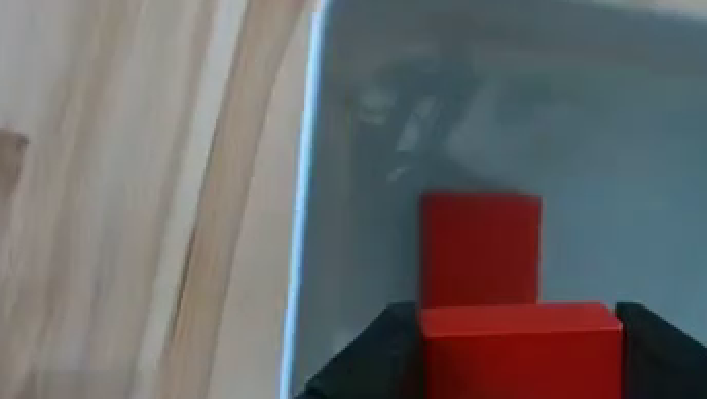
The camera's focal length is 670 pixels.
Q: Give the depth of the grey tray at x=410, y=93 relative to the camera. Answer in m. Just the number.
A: 0.192
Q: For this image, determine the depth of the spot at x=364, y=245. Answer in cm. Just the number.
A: 19.4
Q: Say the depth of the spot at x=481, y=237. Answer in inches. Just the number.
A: 6.8
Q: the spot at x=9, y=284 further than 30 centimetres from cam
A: No
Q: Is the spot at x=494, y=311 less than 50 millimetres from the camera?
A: No
